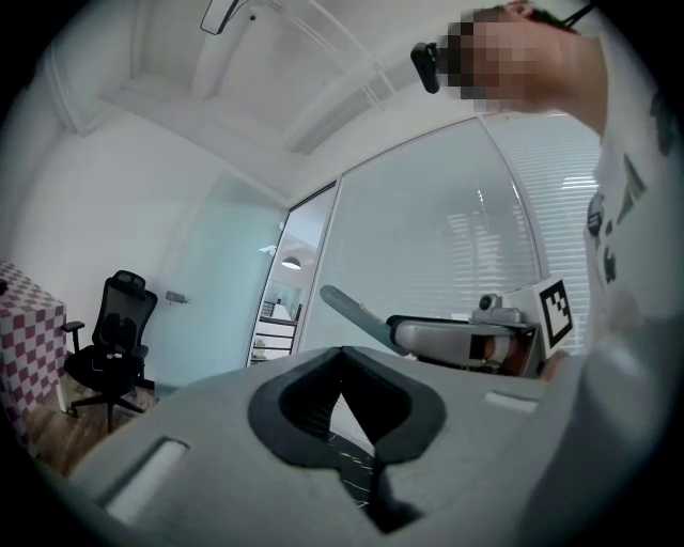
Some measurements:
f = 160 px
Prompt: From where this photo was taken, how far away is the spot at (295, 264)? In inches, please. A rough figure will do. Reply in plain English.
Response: The spot at (295, 264) has a depth from the camera of 87 in.

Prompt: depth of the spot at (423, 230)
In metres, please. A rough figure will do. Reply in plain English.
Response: The spot at (423, 230) sits 0.67 m from the camera.

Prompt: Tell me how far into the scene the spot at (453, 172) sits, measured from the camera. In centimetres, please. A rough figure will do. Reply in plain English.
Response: Measured from the camera, the spot at (453, 172) is 62 cm away.

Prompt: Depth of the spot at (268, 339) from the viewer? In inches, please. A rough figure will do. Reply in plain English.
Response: Measured from the camera, the spot at (268, 339) is 82 in away.

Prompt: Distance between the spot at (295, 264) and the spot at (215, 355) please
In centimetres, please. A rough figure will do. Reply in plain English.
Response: Measured in 3D, the distance from the spot at (295, 264) to the spot at (215, 355) is 149 cm.

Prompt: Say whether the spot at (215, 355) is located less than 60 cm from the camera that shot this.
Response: no

